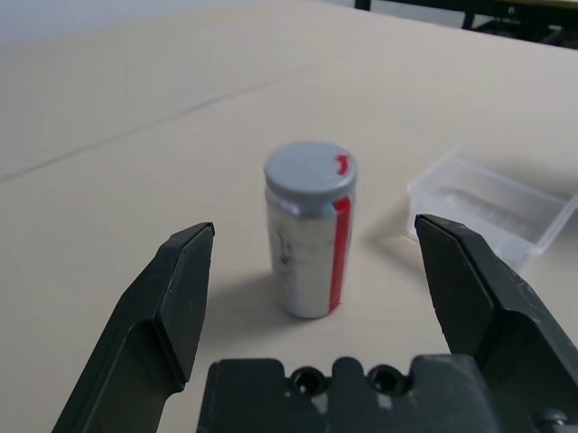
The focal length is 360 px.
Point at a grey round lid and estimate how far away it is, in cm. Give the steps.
Location: (305, 170)
Edge pixels: (265, 171), (356, 171)
Span in the image = 356 - 265 = 91 px
Actual span ≈ 4.6 cm
Distance = focal length × actual span / span in the image = 360 × 4.6 / 91 = 18.2 cm
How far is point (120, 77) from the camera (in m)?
0.534
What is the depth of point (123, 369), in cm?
7.0
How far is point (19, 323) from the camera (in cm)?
22.2
